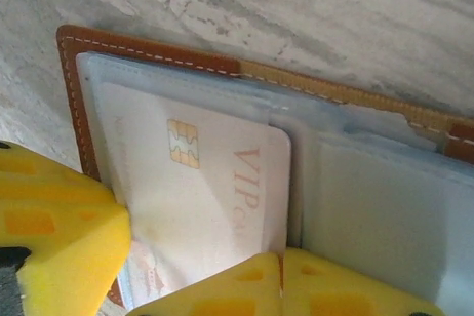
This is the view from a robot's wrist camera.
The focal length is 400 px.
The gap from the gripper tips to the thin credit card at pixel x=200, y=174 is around 0.03 m.
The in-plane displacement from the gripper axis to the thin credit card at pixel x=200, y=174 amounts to 0.02 m to the left and 0.02 m up.
